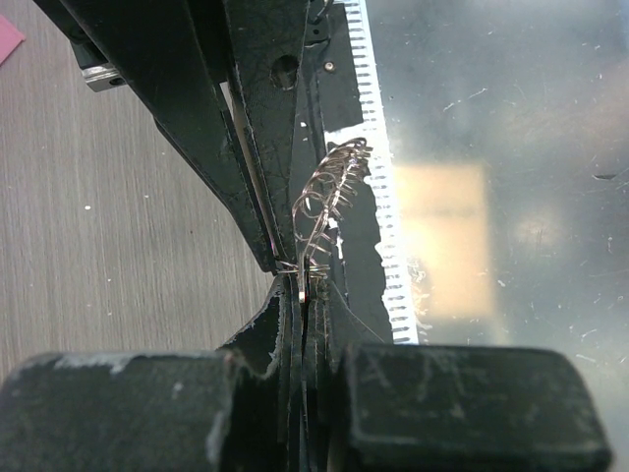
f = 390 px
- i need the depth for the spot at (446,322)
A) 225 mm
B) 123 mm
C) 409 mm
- C)
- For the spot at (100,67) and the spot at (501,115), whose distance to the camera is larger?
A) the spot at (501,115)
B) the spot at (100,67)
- A)
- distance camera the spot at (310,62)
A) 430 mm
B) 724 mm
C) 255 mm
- A)
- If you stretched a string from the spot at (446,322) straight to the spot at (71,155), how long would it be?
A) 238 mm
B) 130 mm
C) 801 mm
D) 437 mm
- D)
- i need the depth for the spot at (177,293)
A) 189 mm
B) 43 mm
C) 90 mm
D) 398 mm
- D)
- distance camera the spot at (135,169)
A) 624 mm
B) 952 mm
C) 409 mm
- C)
